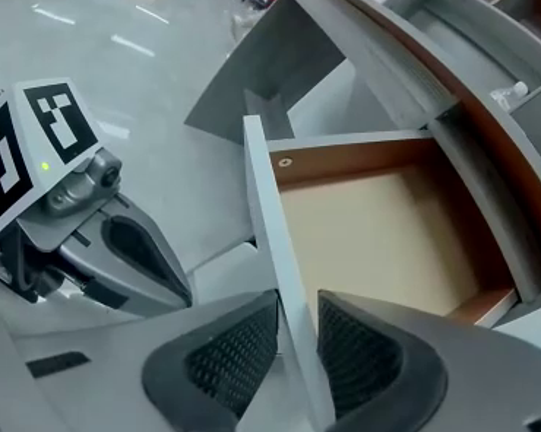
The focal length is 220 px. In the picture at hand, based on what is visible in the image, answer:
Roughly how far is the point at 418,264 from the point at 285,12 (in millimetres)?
718

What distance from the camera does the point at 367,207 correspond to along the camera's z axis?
0.594 feet

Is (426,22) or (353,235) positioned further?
(426,22)

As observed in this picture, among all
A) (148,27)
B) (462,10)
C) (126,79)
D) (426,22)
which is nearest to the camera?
(462,10)

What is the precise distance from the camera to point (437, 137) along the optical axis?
0.587 feet

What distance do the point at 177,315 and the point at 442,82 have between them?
30.1cm

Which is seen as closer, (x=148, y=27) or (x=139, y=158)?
(x=139, y=158)

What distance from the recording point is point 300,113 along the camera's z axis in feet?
2.907

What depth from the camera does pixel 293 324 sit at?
0.362 feet

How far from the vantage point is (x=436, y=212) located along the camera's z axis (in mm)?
187

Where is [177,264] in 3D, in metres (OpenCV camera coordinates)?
(-0.080, 0.043, 0.188)

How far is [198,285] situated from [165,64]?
1.096 metres

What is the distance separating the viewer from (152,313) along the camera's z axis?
14.9 cm

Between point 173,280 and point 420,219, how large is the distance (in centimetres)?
22.7

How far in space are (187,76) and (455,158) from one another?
4.054 feet

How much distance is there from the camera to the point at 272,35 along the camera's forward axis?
0.550m

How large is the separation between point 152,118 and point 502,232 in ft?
3.260

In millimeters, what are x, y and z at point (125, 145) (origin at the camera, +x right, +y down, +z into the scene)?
(-493, -221, 657)

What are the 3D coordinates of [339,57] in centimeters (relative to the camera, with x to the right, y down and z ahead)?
(24.0, -56.9, 64.1)

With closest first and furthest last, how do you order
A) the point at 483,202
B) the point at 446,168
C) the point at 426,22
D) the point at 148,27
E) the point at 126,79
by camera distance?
the point at 483,202
the point at 446,168
the point at 426,22
the point at 126,79
the point at 148,27

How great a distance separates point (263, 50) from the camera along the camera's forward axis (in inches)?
23.42

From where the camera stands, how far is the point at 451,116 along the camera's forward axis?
0.173 m

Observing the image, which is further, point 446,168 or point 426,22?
point 426,22
